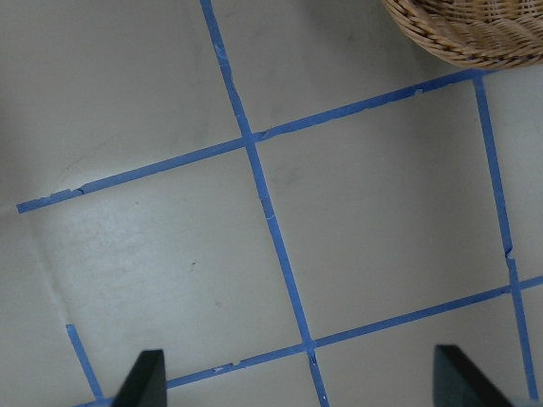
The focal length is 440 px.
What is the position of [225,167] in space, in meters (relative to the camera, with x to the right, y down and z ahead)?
(-0.047, -0.037, 0.449)

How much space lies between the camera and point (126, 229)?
0.46 m

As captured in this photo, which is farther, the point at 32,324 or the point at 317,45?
the point at 32,324

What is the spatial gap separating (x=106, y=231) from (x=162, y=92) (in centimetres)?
15.5

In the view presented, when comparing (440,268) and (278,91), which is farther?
(440,268)

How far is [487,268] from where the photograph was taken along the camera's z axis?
48.5 cm

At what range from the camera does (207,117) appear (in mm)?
437

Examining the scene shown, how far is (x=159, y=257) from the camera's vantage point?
46.8cm

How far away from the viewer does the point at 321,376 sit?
0.51 m

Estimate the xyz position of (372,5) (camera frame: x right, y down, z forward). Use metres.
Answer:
(0.096, -0.189, 0.420)

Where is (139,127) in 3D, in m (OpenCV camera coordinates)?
(-0.132, -0.076, 0.437)

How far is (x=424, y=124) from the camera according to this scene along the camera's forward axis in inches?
17.60

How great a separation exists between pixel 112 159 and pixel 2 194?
121mm

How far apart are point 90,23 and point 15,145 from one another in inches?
5.64

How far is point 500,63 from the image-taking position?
37.5cm

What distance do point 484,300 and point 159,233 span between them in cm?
36.3

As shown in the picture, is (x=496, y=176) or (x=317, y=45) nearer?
(x=317, y=45)

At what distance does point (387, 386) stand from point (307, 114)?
0.32 m

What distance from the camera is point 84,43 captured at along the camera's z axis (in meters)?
0.42

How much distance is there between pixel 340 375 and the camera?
0.51 m

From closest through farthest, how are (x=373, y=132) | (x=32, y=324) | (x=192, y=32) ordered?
1. (x=192, y=32)
2. (x=373, y=132)
3. (x=32, y=324)

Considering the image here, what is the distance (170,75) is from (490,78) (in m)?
0.32

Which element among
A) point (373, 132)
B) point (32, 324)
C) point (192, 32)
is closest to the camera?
point (192, 32)
